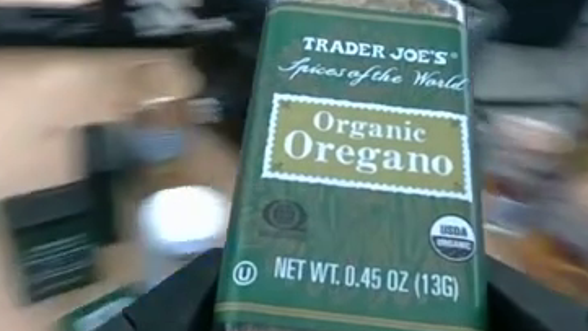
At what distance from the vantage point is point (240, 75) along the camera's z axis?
0.474 meters

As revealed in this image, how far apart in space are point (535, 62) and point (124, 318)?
285.6 cm

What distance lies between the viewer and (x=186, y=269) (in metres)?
0.089

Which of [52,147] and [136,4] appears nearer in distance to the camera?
[52,147]

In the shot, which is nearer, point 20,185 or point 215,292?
point 215,292

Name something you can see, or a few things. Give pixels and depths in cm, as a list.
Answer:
- green-lidded oregano jar (360, 158): 8.7 cm

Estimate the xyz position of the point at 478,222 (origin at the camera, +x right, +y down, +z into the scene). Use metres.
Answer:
(0.029, 0.009, 0.084)

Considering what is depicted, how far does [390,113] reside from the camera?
0.091 metres

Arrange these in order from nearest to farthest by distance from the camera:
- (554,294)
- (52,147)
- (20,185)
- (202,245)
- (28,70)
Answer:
(554,294), (202,245), (20,185), (52,147), (28,70)

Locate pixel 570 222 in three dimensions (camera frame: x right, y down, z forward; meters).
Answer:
(0.131, 0.027, 0.249)

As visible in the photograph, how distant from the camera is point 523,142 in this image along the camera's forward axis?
27.0cm

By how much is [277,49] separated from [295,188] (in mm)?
28

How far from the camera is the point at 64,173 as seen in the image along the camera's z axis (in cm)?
47.3

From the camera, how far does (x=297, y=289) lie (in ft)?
0.252

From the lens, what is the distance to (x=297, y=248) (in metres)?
0.080

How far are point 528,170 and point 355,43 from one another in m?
0.206

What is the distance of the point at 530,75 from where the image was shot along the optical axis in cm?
249.4
